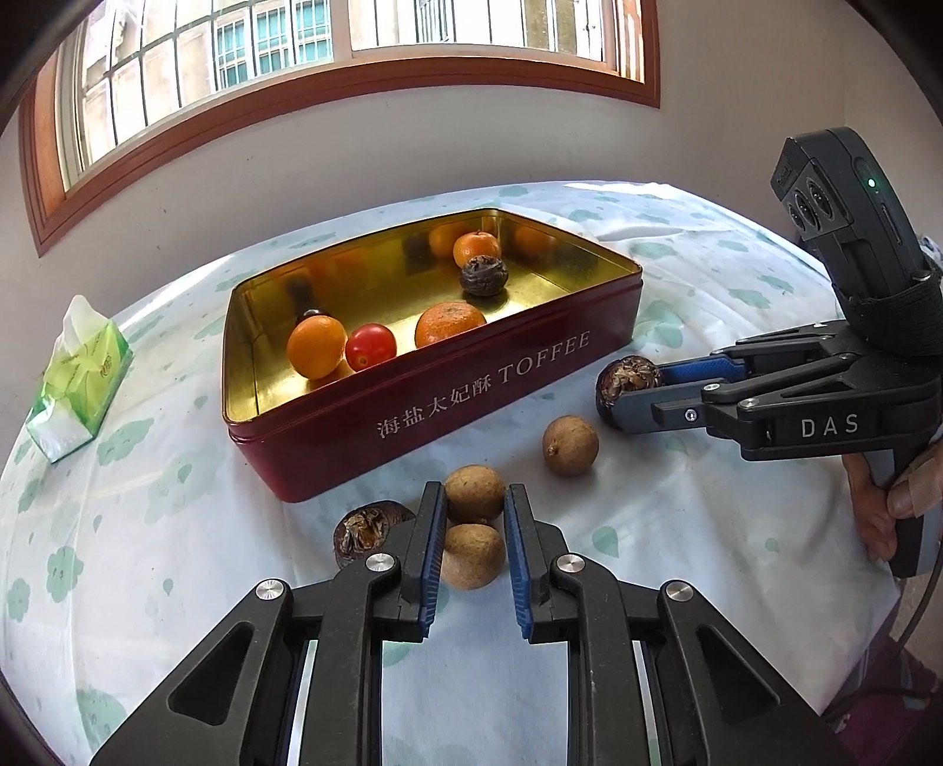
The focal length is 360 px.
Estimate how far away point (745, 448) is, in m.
0.091
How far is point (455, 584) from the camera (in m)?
0.113
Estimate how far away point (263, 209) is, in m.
0.520
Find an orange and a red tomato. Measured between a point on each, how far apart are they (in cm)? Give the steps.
Orange: at (443, 320), depth ~ 19.0 cm
Red tomato: at (371, 344), depth ~ 19.1 cm
Gap across the image ~ 4.2 cm
Depth gap = 19.1 - 19.0 = 0.1 cm
Straight-line distance = sqrt(gap across the image**2 + depth gap**2) = sqrt(4.2**2 + 0.1**2) = 4.2 cm
